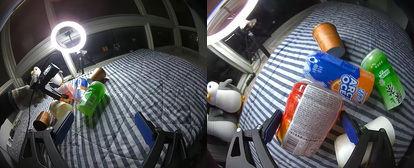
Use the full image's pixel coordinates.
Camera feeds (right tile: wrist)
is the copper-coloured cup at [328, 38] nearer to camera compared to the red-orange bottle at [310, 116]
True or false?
False
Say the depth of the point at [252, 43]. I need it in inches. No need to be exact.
Around 8in
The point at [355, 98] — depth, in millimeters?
Around 102mm
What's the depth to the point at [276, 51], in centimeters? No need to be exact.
Around 25cm
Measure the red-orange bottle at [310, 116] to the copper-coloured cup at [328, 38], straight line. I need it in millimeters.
Around 154mm
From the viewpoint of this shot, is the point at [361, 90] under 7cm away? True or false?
False
